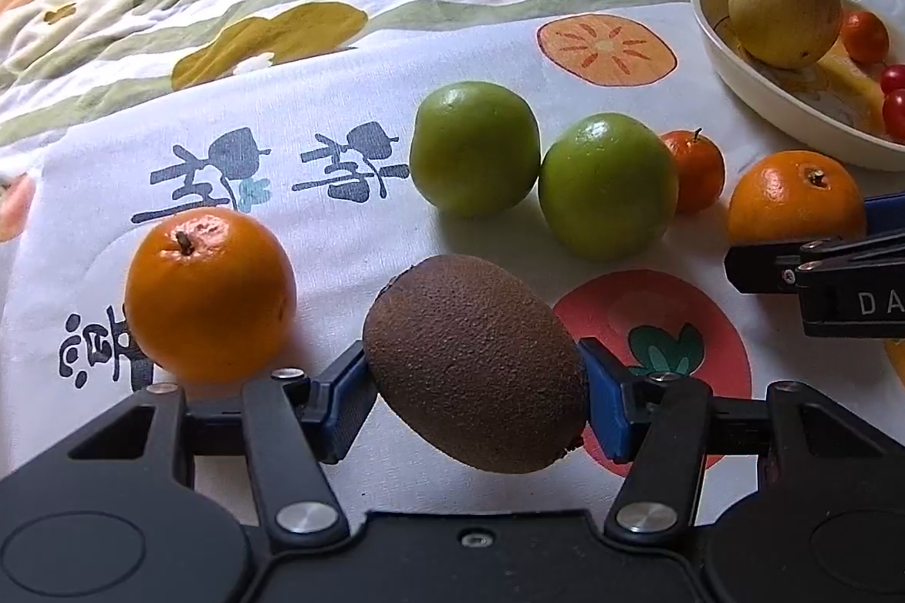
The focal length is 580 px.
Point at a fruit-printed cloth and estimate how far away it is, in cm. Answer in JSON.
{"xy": [304, 144], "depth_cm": 26.7}
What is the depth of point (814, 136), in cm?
25.4
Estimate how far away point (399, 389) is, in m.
0.128
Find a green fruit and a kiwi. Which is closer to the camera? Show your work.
Green fruit: pixel (609, 183), depth ≈ 19.8 cm
Kiwi: pixel (471, 360), depth ≈ 12.2 cm
Comparison: 12.2 < 19.8
Answer: kiwi
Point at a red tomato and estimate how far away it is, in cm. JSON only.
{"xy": [904, 112], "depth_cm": 26.5}
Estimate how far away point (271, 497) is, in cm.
6.5
